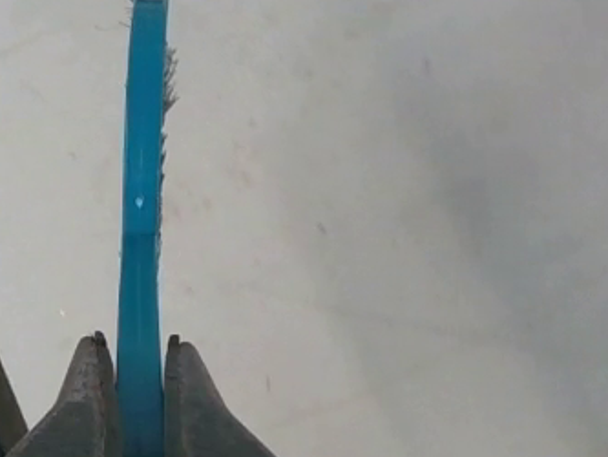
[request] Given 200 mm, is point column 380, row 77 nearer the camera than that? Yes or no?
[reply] No.
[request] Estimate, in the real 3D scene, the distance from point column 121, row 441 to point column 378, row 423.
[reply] 284 mm.
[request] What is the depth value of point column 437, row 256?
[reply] 374 mm.
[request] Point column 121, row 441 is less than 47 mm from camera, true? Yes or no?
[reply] No.
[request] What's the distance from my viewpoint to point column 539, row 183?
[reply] 380 mm.
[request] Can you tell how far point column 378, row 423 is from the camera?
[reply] 363 mm.
